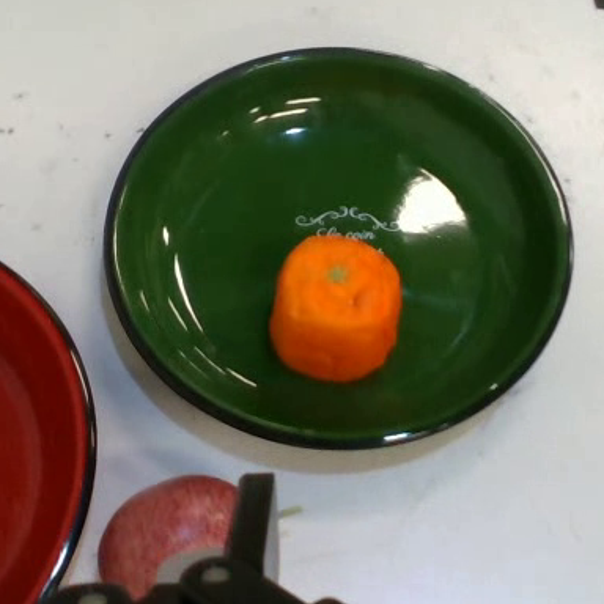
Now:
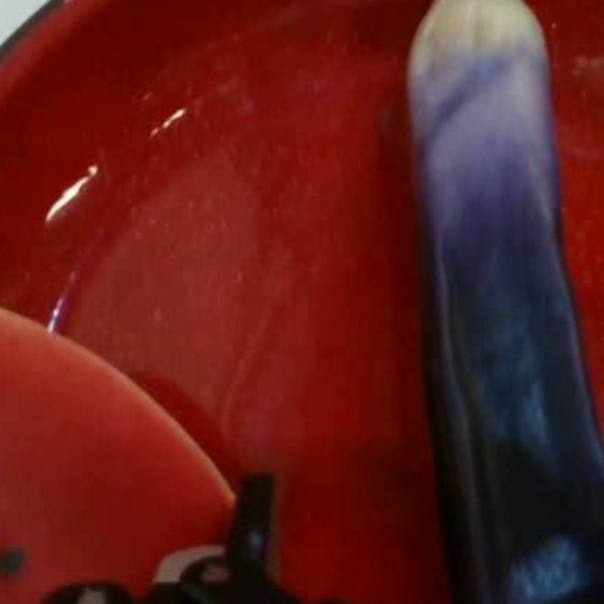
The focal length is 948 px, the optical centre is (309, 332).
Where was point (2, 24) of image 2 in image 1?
out of view
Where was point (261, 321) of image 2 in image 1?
out of view
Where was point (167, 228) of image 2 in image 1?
out of view
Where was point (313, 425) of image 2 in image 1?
out of view
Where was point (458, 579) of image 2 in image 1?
out of view
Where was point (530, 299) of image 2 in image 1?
out of view
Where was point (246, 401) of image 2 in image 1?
out of view
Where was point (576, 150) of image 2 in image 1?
out of view
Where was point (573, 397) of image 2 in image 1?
out of view
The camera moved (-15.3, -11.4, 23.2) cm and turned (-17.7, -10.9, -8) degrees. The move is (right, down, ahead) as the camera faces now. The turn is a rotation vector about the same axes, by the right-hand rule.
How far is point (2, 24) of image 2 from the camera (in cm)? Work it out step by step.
In image 1: out of view, so can't triangulate
Depth by eye ≈ 25.7 cm
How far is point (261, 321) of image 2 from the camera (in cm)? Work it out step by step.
In image 1: out of view, so can't triangulate
Depth by eye ≈ 23.1 cm
